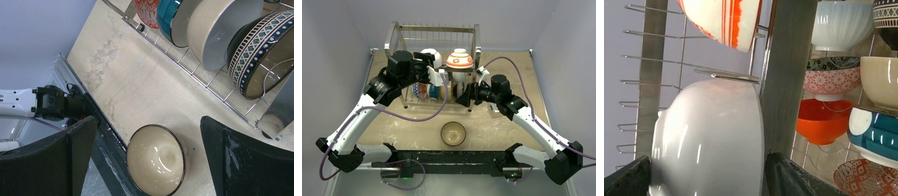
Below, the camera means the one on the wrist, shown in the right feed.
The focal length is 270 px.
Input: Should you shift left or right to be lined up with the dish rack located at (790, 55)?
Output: right
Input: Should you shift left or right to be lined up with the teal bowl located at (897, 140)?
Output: right
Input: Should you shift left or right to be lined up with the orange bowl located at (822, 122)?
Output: right
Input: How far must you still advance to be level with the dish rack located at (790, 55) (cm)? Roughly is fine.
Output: 4 cm
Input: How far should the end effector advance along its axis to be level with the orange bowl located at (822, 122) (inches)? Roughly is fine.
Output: 7 in
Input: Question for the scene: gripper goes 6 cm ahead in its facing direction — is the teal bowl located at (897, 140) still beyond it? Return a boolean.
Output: true
